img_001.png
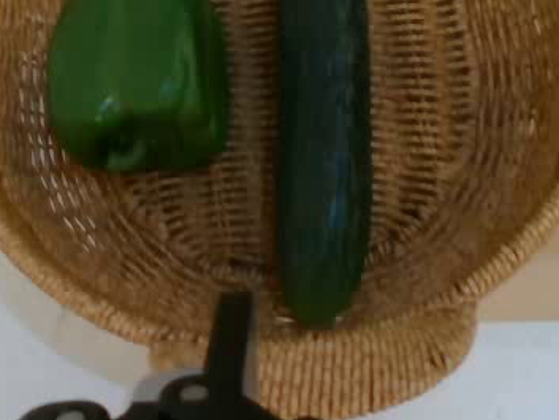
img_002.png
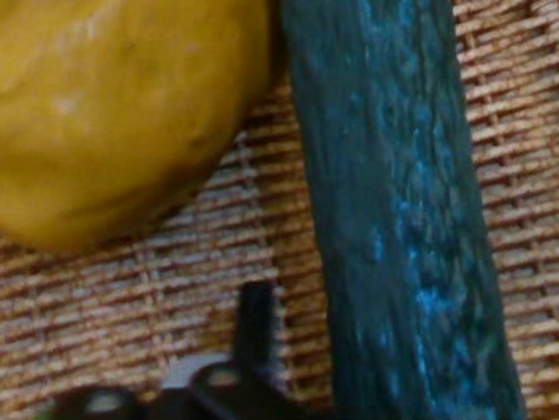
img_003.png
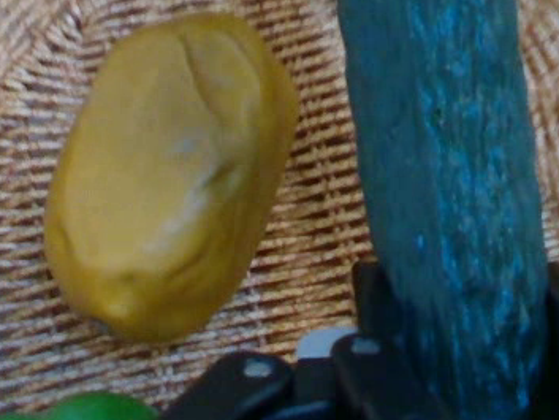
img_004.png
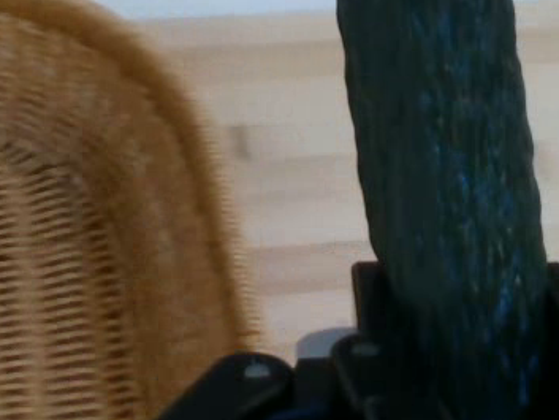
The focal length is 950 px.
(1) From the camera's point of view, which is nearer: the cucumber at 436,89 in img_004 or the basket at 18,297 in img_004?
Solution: The cucumber.
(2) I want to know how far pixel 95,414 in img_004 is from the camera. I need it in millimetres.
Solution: 409 mm.
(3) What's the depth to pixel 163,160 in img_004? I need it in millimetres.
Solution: 425 mm.
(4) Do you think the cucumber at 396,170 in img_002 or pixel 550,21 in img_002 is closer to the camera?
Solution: The cucumber at 396,170 in img_002.
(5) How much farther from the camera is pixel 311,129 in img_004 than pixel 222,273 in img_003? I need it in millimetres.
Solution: 238 mm.
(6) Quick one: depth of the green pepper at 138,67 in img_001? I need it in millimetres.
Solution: 376 mm.
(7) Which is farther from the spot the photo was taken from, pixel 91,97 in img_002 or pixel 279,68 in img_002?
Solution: Pixel 279,68 in img_002.
